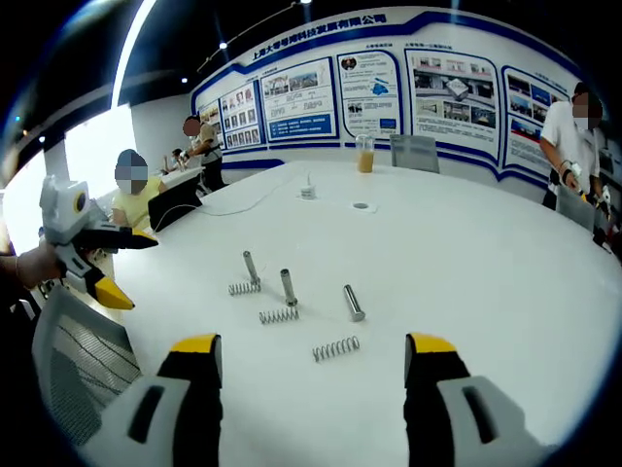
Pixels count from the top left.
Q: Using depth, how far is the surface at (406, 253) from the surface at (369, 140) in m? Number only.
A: 0.657
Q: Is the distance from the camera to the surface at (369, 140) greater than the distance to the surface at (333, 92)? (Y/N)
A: N.
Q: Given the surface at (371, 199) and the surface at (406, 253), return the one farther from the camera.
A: surface at (371, 199)
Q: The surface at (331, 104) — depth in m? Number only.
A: 2.002
